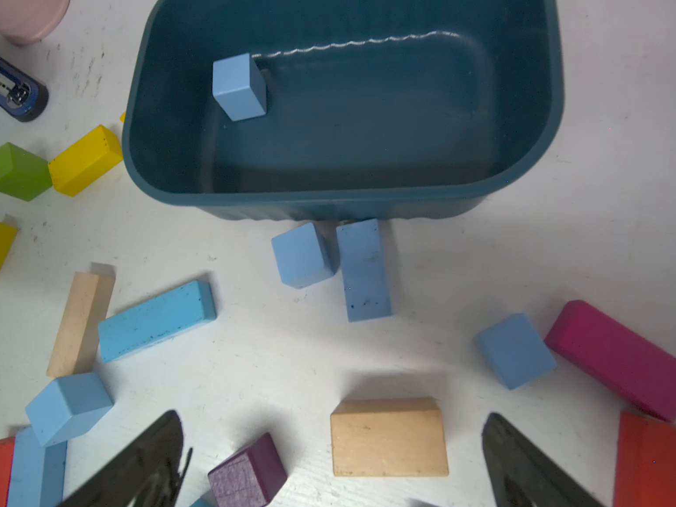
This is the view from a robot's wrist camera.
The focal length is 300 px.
Question: If the photo were read like a map with north at the top, which of the long blue brick seen at (360, 242) or the pink block seen at (612, 354) would be further south?
Answer: The pink block.

Question: If I'm looking into the lens and want the long blue brick seen at (360, 242) moved next to the pink block seen at (612, 354), do I move it to my left or right?
Answer: Left.

Question: If the pink block seen at (612, 354) were nudged away from the picture's centre line, which way would it travel, right or left?
Answer: Right.

